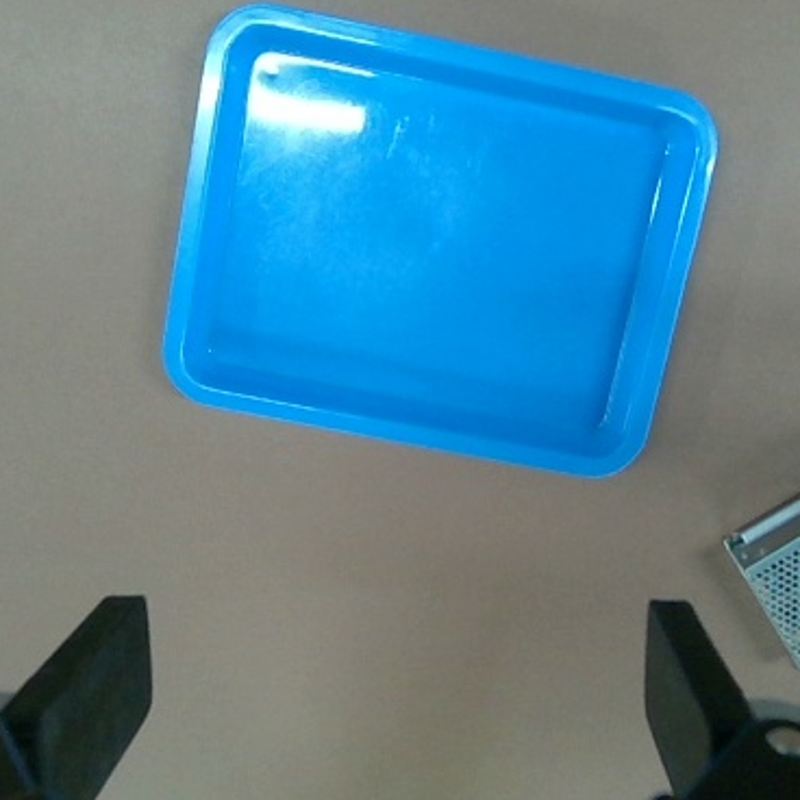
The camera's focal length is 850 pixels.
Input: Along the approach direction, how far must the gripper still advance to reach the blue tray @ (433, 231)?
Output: The blue tray: 16.6 inches.
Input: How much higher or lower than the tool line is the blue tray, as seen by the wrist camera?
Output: Offset is 3.6 inches up.
